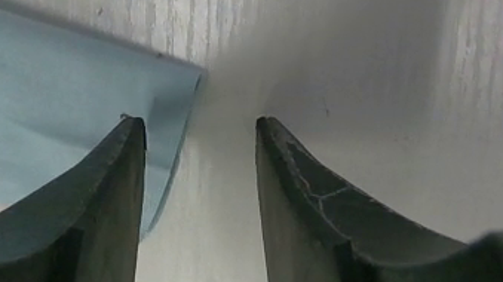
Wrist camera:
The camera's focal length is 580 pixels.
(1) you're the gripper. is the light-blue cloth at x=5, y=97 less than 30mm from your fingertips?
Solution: nope
